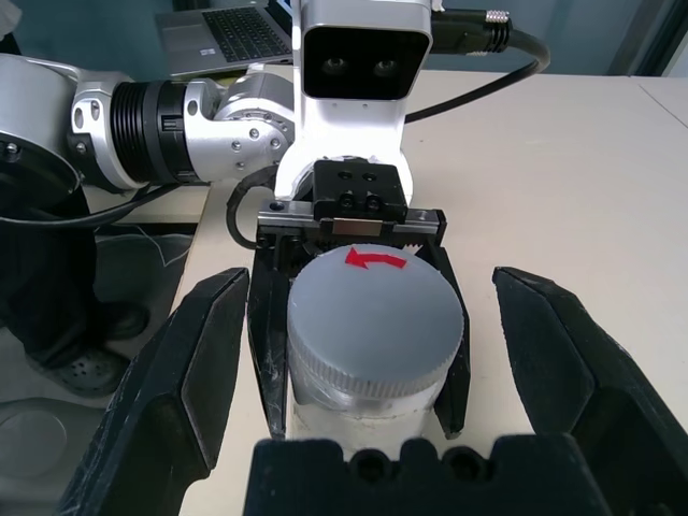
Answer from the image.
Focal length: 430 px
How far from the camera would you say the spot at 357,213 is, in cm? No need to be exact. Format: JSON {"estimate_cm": 17}
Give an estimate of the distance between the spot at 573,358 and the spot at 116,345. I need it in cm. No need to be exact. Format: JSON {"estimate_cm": 134}
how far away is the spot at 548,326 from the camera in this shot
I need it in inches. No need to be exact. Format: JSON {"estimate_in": 4}
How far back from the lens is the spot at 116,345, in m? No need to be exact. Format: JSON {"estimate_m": 1.21}
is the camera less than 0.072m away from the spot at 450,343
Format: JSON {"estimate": false}
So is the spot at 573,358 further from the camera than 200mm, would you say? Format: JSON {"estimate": false}
